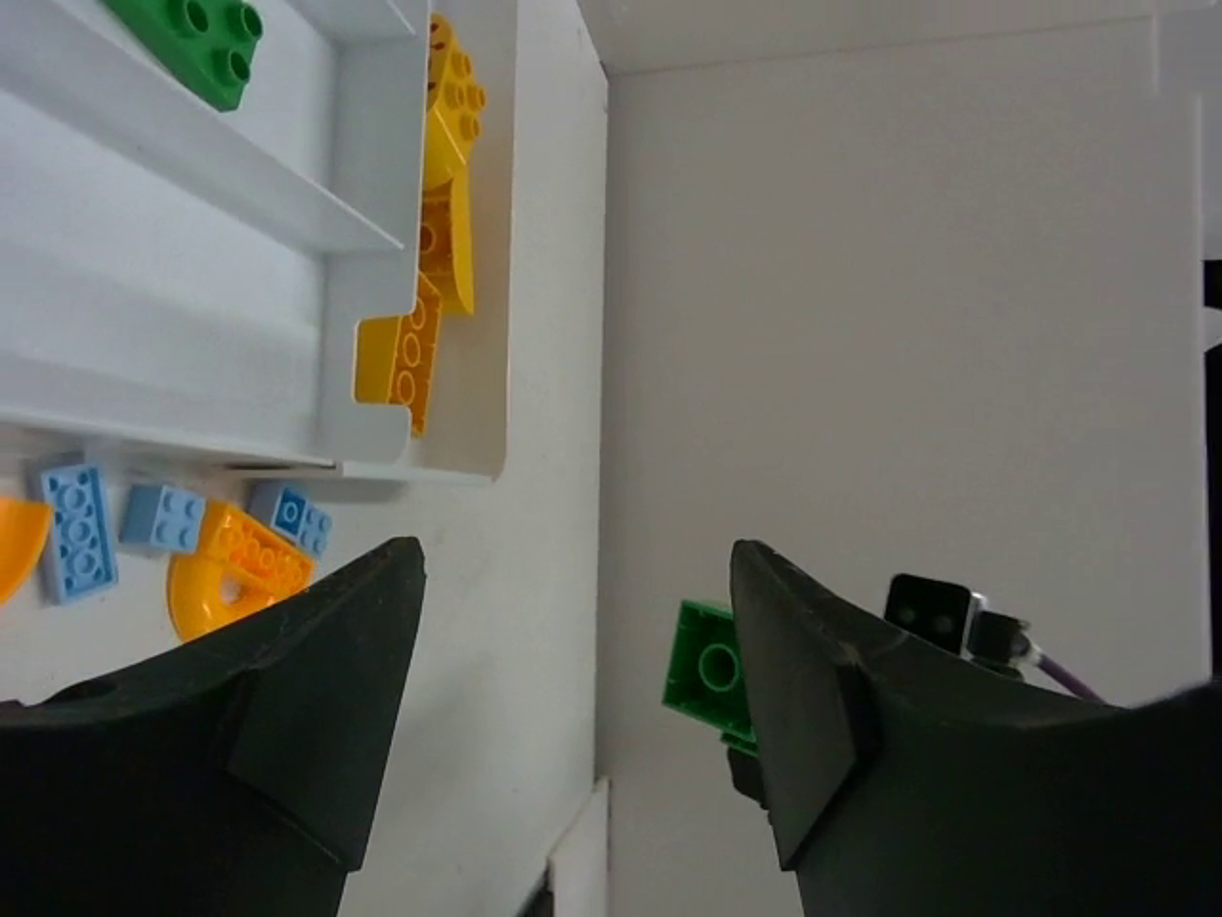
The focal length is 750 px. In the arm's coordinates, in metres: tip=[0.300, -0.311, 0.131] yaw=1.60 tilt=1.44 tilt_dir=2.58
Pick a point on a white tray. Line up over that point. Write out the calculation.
White tray: at (197, 256)
Spot straight below the gripper: (85, 548)
Offset right in the picture: about 0.028 m
Offset up in the picture: about 0.082 m
Picture right, in the arm's axes = (cos(yaw), sin(yaw)) = (cos(1.60), sin(1.60)) = (-0.029, 1.000)
Picture up, in the arm's axes = (-sin(yaw), cos(yaw)) = (-1.000, -0.029)
Move = offset right * picture right + offset up * picture up = 0.028 * (-0.029, 1.000) + 0.082 * (-1.000, -0.029) = (-0.083, 0.026) m
Goal = tip + move = (0.300, -0.311) + (-0.083, 0.026) = (0.217, -0.285) m
Length of the move = sqrt((-0.083)^2 + 0.026^2) = 0.087 m
Lined up before moving (within 0.02 m)? 0.087 >= 0.02, so no
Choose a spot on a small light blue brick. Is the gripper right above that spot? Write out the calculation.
Small light blue brick: at (163, 516)
Spot straight below the gripper: (85, 548)
Offset right in the picture: about 0.018 m
Offset up in the picture: about 0.008 m
Picture right, in the arm's axes = (cos(yaw), sin(yaw)) = (cos(1.60), sin(1.60)) = (-0.029, 1.000)
Picture up, in the arm's axes = (-sin(yaw), cos(yaw)) = (-1.000, -0.029)
Move = offset right * picture right + offset up * picture up = 0.018 * (-0.029, 1.000) + 0.008 * (-1.000, -0.029) = (-0.009, 0.018) m
Goal = tip + move = (0.300, -0.311) + (-0.009, 0.018) = (0.291, -0.293) m
Length of the move = sqrt((-0.009)^2 + 0.018^2) = 0.02012 m
Lined up (within 0.02 m)? 0.02012 >= 0.02, so no
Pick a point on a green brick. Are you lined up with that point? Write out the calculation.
Green brick: at (707, 688)
Spot straight below the gripper: (85, 548)
Offset right in the picture: about 0.078 m
Offset up in the picture: about -0.042 m
Picture right, in the arm's axes = (cos(yaw), sin(yaw)) = (cos(1.60), sin(1.60)) = (-0.029, 1.000)
Picture up, in the arm's axes = (-sin(yaw), cos(yaw)) = (-1.000, -0.029)
Move = offset right * picture right + offset up * picture up = 0.078 * (-0.029, 1.000) + (-0.042) * (-1.000, -0.029) = (0.040, 0.079) m
Goal = tip + move = (0.300, -0.311) + (0.040, 0.079) = (0.340, -0.232) m
Length of the move = sqrt(0.040^2 + 0.079^2) = 0.089 m
Lined up (within 0.02 m)? 0.089 >= 0.02, so no
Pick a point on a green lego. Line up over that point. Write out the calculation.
Green lego: at (205, 39)
Spot straight below the gripper: (85, 548)
Offset right in the picture: about 0.015 m
Offset up in the picture: about 0.137 m
Picture right, in the arm's axes = (cos(yaw), sin(yaw)) = (cos(1.60), sin(1.60)) = (-0.029, 1.000)
Picture up, in the arm's axes = (-sin(yaw), cos(yaw)) = (-1.000, -0.029)
Move = offset right * picture right + offset up * picture up = 0.015 * (-0.029, 1.000) + 0.137 * (-1.000, -0.029) = (-0.137, 0.011) m
Goal = tip + move = (0.300, -0.311) + (-0.137, 0.011) = (0.163, -0.300) m
Length of the move = sqrt((-0.137)^2 + 0.011^2) = 0.137 m
Lined up before moving (within 0.02 m)? 0.137 >= 0.02, so no
